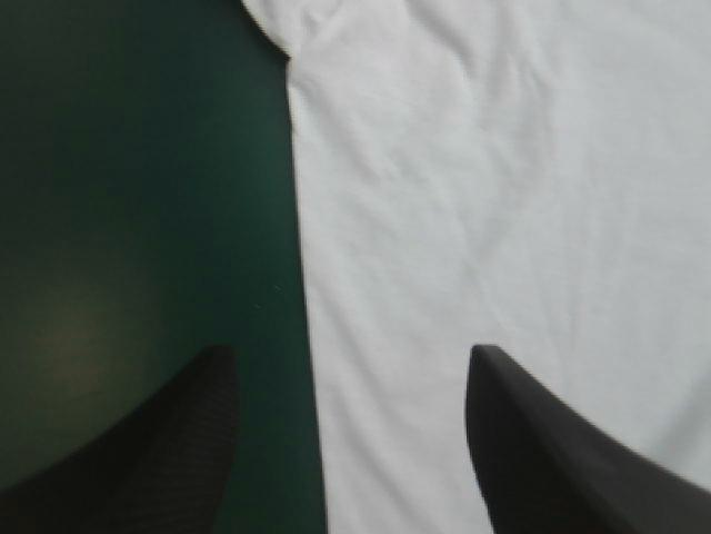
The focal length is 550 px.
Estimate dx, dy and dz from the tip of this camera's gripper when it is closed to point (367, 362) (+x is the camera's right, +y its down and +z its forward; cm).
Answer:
(0.6, 3.0, 15.5)

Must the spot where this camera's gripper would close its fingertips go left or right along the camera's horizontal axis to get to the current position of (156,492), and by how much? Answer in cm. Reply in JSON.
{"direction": "left", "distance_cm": 2.8}

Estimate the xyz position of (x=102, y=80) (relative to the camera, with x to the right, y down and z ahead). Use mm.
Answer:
(-120, -77, 268)

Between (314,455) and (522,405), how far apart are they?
20.4 cm

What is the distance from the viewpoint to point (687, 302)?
28.6 centimetres

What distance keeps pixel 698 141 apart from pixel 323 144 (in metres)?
0.194

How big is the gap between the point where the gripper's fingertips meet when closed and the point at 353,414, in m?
0.163

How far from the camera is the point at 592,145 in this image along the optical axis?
0.284 m

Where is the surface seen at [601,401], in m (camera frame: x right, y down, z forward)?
(0.127, 0.082, 0.282)

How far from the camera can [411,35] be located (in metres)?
0.279

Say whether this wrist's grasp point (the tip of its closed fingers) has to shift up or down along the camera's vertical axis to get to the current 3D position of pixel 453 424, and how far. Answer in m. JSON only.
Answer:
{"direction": "down", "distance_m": 0.061}

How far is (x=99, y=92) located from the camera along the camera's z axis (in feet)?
0.880

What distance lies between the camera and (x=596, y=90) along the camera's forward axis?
285mm

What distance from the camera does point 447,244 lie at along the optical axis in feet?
0.914

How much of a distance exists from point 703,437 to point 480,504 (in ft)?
0.397

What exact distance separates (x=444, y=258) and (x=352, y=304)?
52 millimetres

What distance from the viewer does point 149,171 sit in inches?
10.57

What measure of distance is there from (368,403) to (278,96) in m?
0.159

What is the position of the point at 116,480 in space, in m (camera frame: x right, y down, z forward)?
(-0.029, 0.030, 0.070)

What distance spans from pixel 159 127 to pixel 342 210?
9.8cm

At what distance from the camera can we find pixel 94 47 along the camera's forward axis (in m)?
0.268

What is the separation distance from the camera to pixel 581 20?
0.285 m
